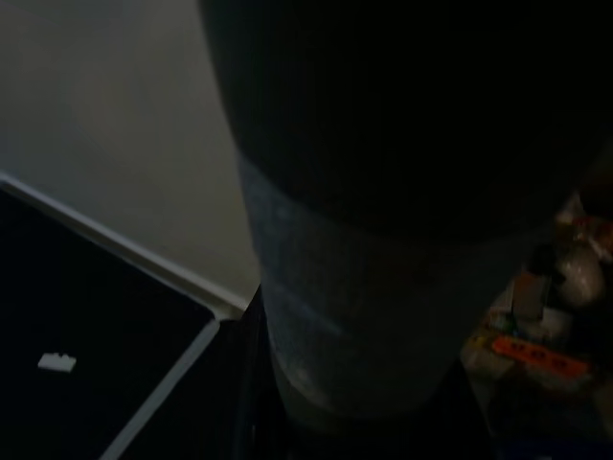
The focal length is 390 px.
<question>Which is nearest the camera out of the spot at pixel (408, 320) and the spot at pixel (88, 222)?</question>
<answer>the spot at pixel (408, 320)</answer>
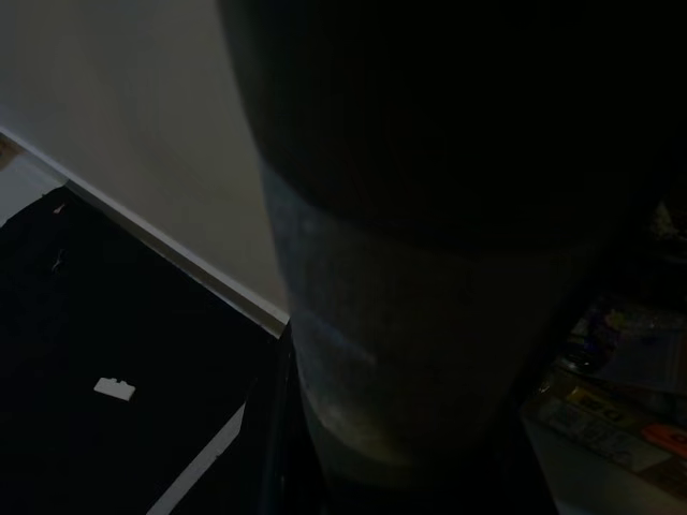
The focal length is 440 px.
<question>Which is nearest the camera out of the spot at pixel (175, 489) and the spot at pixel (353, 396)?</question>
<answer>the spot at pixel (353, 396)</answer>
